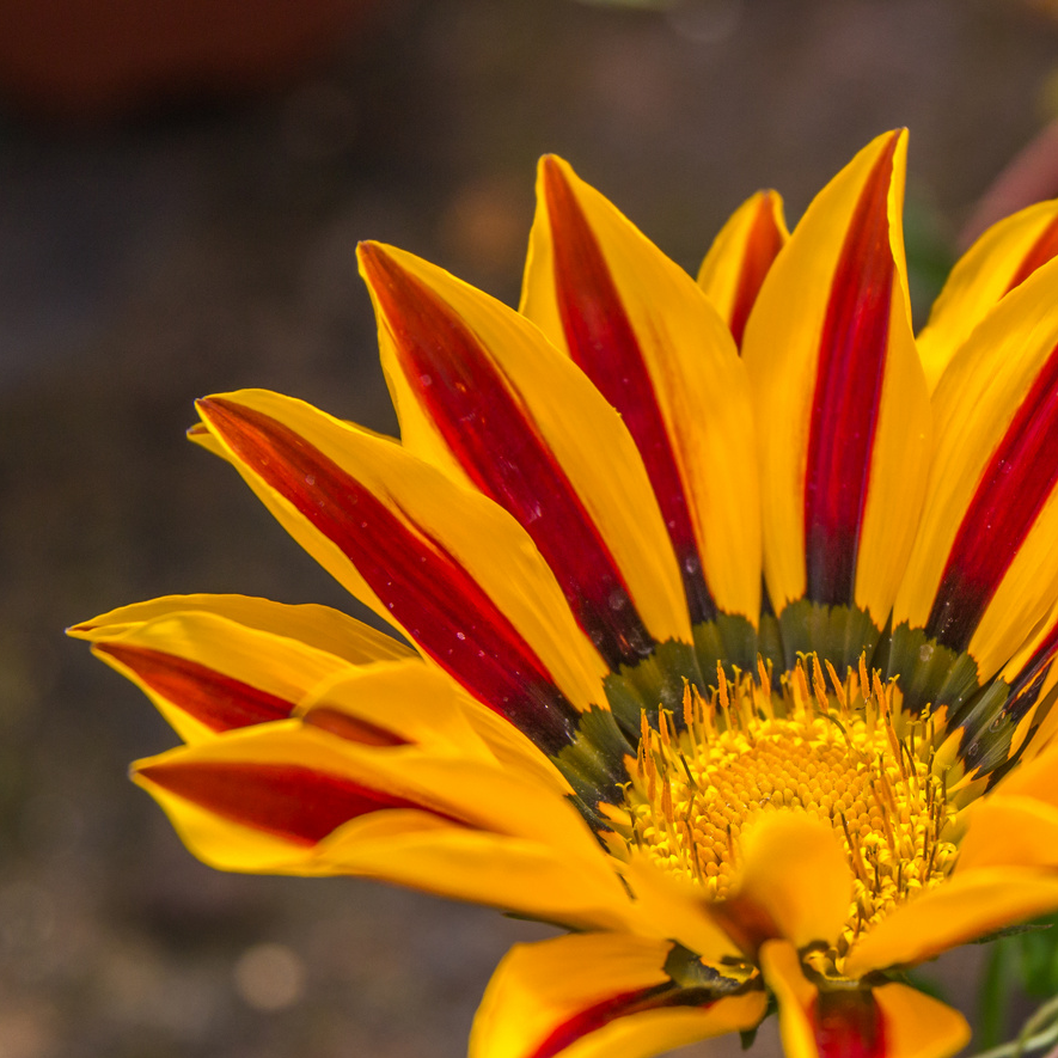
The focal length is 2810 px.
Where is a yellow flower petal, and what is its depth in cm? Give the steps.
Location: (385, 819)
Opposite edges: (133, 769), (621, 881)
Size in the image = √((621 - 133)² + (881 - 769)²) = 501 px
Real size ≈ 2.7 cm
Distance from the camera = focal length × real size / size in the image = 2810 × 2.7 / 501 = 15.1 cm
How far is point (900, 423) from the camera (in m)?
0.178
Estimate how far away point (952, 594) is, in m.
0.185
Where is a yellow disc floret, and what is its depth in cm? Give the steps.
Location: (800, 771)
Opposite edges: (633, 763), (947, 794)
Size in the image = √((947 - 633)² + (794 - 763)²) = 316 px
Real size ≈ 2.1 cm
Distance from the camera = focal length × real size / size in the image = 2810 × 2.1 / 316 = 18.7 cm
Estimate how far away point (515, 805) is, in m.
0.156
